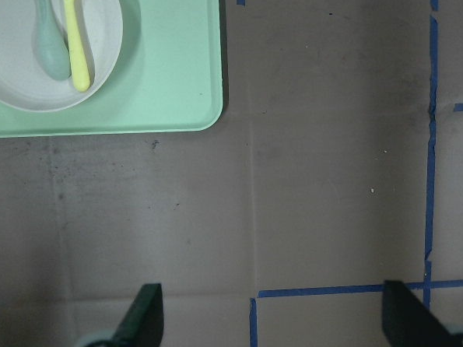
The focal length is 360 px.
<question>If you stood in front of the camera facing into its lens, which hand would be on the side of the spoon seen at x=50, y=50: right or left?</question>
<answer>Right</answer>
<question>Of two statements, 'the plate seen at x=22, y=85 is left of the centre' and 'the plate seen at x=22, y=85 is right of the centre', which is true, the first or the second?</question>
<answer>The first</answer>
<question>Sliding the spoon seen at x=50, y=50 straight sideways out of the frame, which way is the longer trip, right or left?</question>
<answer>Right</answer>
